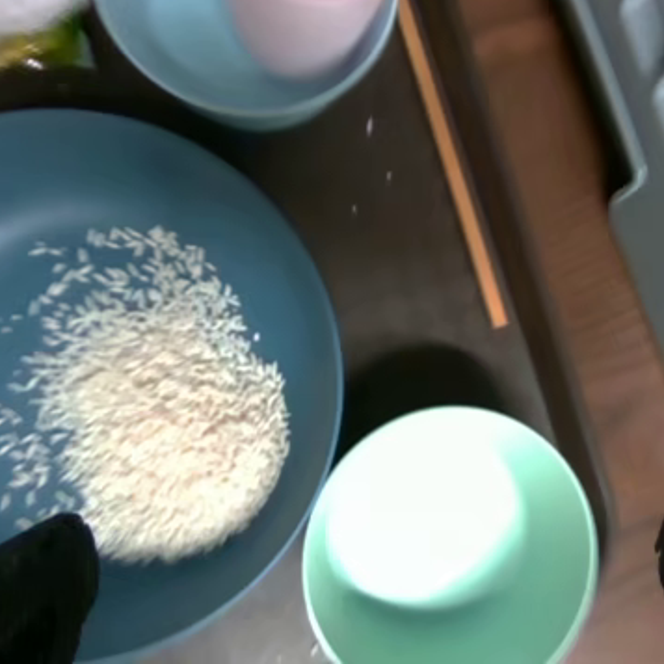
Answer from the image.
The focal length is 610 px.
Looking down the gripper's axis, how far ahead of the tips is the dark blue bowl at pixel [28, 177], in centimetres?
18
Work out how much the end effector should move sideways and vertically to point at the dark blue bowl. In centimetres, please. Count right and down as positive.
(-14, -2)
